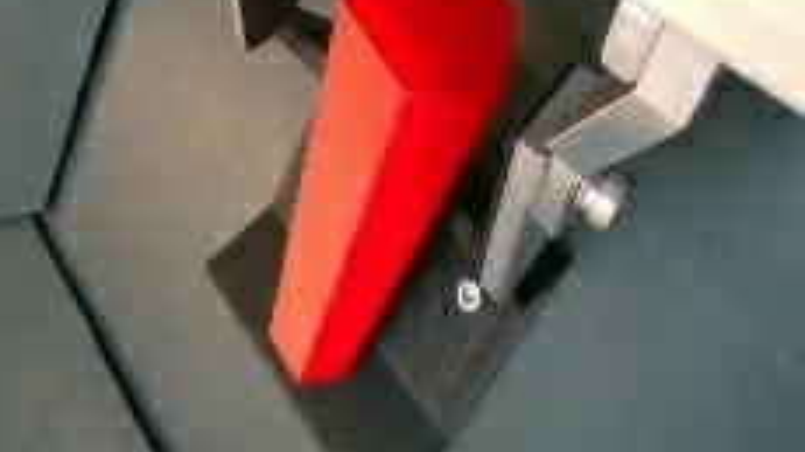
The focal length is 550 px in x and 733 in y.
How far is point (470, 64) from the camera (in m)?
0.11
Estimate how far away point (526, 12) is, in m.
0.21
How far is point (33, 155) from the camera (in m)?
0.37
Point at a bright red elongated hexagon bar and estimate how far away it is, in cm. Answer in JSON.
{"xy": [421, 50], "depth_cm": 10.8}
